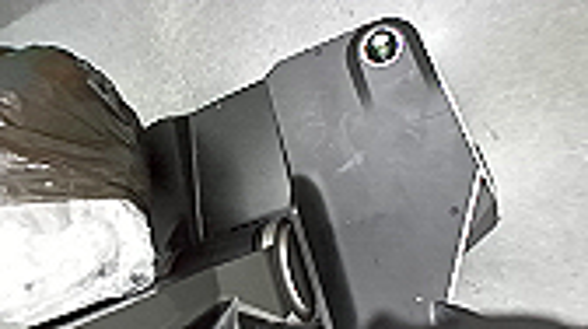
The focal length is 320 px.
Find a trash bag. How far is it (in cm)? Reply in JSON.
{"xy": [75, 250], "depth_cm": 30.7}
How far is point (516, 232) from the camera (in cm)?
60.2
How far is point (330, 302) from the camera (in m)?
0.396
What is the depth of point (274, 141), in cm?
51.9
